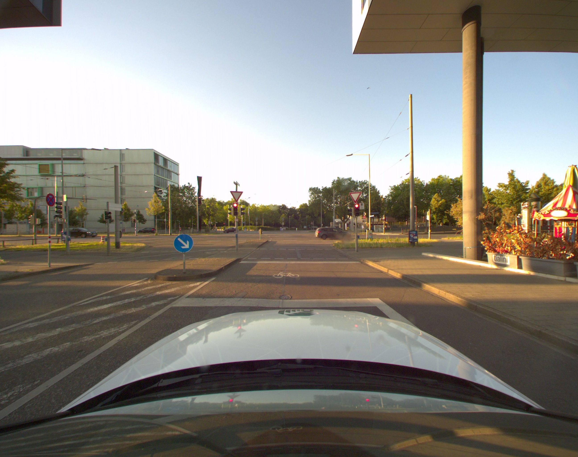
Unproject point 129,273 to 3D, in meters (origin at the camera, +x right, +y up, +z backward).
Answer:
(-6.10, -1.70, -8.07)

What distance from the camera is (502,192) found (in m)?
23.2

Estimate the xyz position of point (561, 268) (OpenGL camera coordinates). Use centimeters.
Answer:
(695, -104, -560)

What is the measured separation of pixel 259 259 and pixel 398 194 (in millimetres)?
64490

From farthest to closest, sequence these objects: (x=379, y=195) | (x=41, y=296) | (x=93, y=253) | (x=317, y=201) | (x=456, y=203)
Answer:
(x=317, y=201)
(x=379, y=195)
(x=93, y=253)
(x=456, y=203)
(x=41, y=296)

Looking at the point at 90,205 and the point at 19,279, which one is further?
the point at 90,205

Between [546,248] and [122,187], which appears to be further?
[122,187]

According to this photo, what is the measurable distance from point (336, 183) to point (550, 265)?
59.1 m

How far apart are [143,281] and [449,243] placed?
21394mm

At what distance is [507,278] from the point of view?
5.83m

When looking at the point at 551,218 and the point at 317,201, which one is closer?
the point at 551,218

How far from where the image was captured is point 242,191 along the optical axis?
14325 millimetres

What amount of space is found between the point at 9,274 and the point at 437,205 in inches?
2280

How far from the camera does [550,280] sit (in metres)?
5.47

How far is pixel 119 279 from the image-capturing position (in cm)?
705

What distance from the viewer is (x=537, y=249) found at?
237 inches

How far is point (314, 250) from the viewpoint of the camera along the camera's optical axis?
15.2 meters

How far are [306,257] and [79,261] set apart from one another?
12473 mm

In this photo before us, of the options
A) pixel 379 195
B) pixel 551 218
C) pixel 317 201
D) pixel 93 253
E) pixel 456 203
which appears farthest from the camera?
pixel 317 201

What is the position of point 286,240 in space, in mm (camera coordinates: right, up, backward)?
(-711, -1512, -25237)

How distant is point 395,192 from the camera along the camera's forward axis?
71.4m

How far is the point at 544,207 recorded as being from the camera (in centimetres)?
794

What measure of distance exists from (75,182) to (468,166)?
97.3 metres
